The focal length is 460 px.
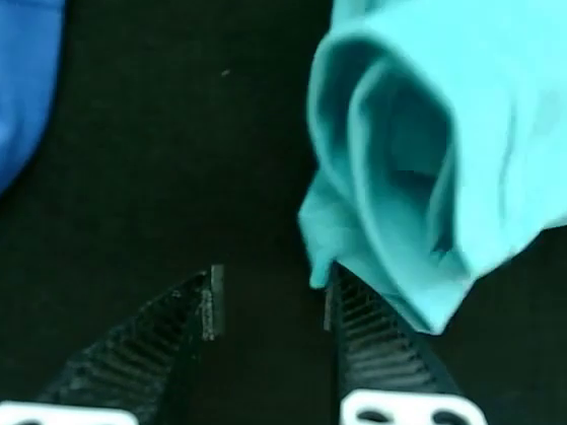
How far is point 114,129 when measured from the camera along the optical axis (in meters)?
0.15

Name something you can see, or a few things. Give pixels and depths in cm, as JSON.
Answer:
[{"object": "black table", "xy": [178, 142], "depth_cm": 14.7}]

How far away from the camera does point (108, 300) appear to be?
16.2 centimetres

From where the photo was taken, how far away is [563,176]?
13.4cm

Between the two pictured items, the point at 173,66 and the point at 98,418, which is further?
the point at 173,66

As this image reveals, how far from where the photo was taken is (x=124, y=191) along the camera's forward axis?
0.498 ft

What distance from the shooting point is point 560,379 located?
0.17 metres

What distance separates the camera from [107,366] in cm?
8.7

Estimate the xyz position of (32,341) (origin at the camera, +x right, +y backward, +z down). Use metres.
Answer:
(-0.092, -0.167, 0.047)

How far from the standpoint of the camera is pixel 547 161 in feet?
0.44

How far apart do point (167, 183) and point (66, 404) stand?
8.6cm

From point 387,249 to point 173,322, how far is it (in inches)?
2.71

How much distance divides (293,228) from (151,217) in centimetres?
4.8

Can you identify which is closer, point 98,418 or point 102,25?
point 98,418

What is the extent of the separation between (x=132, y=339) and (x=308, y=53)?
0.317 ft

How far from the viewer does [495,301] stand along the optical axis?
6.36 inches

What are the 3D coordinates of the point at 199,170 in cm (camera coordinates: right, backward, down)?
(-2.8, -15.0, -1.4)

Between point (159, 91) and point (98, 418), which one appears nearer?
point (98, 418)
